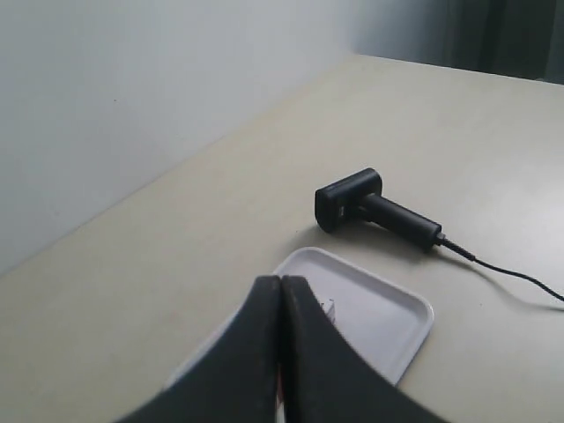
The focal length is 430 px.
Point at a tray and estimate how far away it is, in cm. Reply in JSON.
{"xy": [388, 322], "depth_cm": 48.6}
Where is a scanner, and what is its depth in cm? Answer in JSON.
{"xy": [370, 209], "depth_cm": 60.0}
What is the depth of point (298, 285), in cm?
10.9
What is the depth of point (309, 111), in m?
0.91
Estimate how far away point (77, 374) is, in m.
0.49
